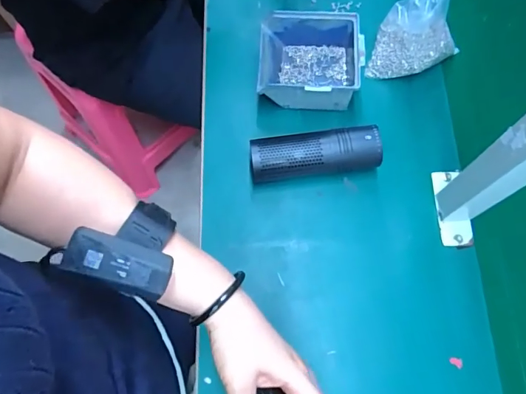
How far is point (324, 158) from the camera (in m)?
0.526
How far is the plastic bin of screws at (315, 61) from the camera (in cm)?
58.7
